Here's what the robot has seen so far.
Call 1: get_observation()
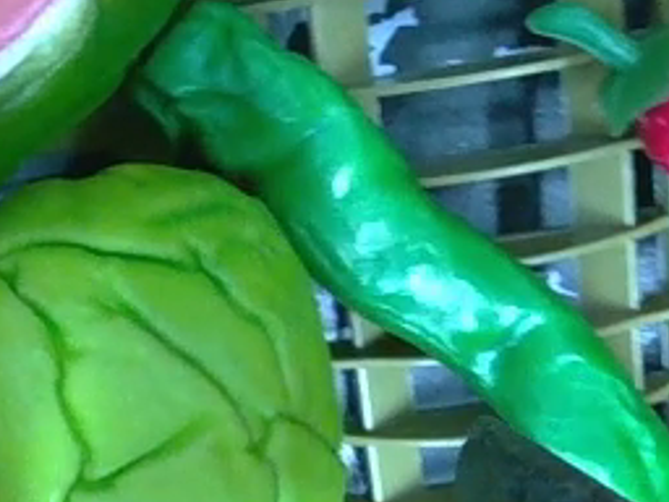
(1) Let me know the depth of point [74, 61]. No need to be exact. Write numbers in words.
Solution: Five inches
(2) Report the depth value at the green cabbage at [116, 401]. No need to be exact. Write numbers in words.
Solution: Five inches
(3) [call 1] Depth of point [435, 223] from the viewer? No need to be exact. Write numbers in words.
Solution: Seven inches
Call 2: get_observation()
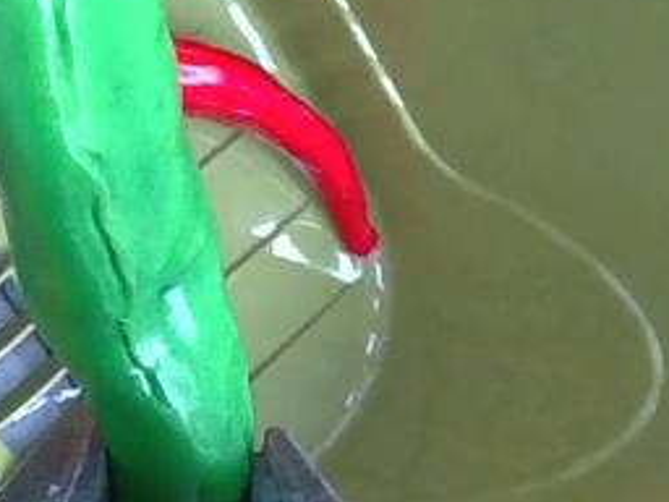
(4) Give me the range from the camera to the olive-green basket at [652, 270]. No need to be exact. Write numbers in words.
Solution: Twelve inches
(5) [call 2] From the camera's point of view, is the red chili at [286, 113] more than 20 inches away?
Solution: No
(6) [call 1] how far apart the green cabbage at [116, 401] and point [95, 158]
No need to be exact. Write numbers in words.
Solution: Two inches
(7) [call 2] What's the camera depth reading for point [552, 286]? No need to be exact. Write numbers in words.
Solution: Thirteen inches
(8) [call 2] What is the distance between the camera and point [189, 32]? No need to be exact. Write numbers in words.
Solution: Thirteen inches
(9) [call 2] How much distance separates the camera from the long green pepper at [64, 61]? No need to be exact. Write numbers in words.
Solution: Four inches
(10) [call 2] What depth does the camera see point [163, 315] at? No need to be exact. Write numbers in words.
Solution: Four inches
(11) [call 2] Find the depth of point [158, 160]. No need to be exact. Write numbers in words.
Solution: Four inches
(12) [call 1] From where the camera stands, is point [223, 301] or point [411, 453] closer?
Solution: Point [223, 301]
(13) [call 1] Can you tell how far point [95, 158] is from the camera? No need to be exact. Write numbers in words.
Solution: Seven inches
